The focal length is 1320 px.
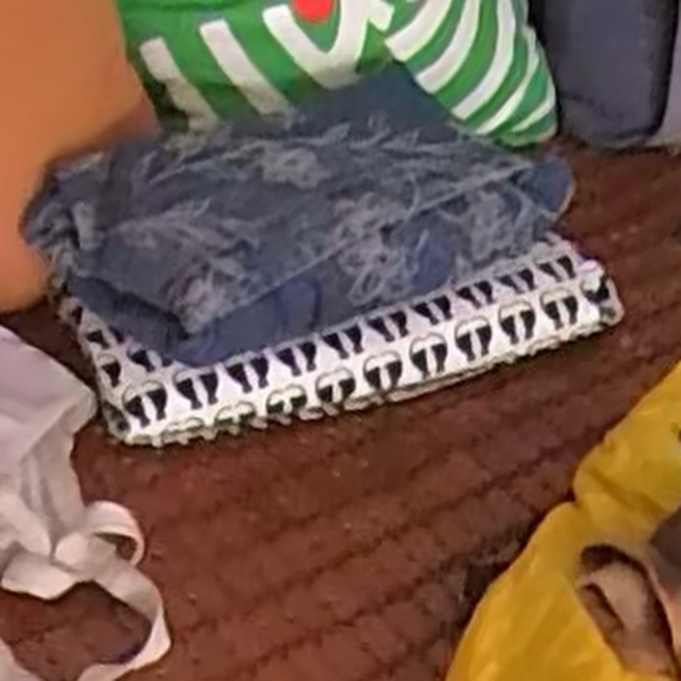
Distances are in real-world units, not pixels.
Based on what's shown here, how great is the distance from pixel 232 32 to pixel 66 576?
39.3 centimetres

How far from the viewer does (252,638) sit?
608 millimetres

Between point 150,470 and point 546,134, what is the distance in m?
0.476

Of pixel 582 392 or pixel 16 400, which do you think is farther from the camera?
pixel 582 392

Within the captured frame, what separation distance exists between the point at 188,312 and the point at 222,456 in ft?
0.276

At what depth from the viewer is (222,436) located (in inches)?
27.86

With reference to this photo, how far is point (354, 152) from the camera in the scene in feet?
2.407

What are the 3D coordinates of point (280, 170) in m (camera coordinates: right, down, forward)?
(-0.032, -0.090, 0.701)

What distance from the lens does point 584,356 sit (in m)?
0.783

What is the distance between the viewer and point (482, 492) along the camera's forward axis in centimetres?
69.3

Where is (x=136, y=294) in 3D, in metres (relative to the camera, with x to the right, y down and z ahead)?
(-0.108, -0.024, 0.698)

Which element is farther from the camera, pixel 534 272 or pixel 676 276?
pixel 676 276

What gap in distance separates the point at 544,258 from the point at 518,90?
232 mm

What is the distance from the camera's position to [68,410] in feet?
2.298

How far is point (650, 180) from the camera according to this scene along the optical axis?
0.978m

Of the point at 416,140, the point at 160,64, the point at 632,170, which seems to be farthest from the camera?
the point at 632,170

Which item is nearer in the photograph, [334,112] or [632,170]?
[334,112]

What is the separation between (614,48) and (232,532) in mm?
509

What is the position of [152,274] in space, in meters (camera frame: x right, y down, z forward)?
(-0.097, -0.034, 0.683)

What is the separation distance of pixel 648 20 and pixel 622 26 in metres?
0.019

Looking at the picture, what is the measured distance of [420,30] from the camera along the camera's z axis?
891 mm

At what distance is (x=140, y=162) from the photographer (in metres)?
0.730

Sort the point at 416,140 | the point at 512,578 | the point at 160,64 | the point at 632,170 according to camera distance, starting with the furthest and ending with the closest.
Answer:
1. the point at 632,170
2. the point at 160,64
3. the point at 416,140
4. the point at 512,578
